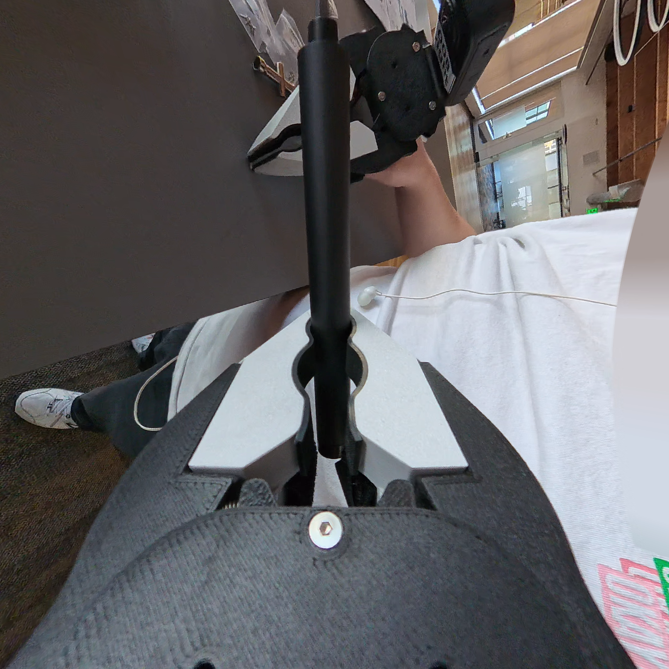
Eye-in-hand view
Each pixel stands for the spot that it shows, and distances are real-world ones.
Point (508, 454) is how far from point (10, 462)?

about 48.9 inches

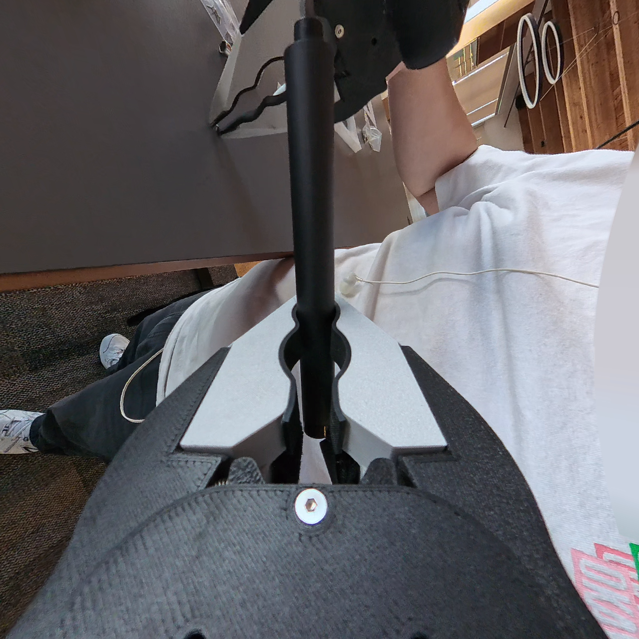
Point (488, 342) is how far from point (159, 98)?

about 10.9 inches

